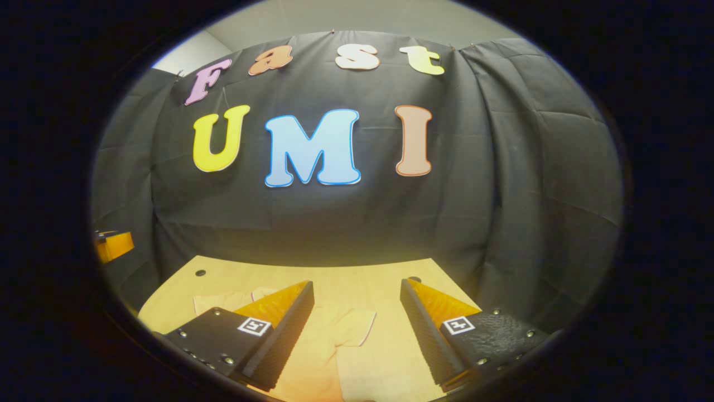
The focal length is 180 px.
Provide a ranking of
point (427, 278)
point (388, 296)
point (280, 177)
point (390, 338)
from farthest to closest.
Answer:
point (280, 177) > point (427, 278) > point (388, 296) > point (390, 338)

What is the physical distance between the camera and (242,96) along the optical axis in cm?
57.4

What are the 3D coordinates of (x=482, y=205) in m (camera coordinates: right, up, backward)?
(0.528, 0.002, -0.617)

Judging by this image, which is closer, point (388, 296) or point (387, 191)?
point (388, 296)

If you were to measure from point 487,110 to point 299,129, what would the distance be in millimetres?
879

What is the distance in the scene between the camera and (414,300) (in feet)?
0.33

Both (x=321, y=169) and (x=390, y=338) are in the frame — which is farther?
(x=321, y=169)

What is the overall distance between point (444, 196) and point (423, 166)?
0.536 ft

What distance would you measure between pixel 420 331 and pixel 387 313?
1.404 feet

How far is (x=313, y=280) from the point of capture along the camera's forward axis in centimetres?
58.8

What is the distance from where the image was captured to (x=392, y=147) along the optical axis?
644 millimetres

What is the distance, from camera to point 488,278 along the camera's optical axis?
53.6 centimetres

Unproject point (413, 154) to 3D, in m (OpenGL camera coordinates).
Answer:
(0.219, 0.224, -0.649)

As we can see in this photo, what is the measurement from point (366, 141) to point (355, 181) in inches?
7.03

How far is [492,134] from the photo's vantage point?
57.3 cm

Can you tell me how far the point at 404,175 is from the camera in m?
0.66

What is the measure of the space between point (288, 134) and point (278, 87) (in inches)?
12.28

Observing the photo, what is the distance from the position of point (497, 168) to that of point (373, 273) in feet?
2.34

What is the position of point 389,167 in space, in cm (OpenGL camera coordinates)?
(12.3, 16.1, -65.2)

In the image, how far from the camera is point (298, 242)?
2.180ft

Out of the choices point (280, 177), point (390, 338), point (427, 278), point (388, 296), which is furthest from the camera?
point (280, 177)

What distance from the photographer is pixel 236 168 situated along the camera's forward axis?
1.989 feet

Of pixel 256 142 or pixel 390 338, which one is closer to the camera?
pixel 390 338
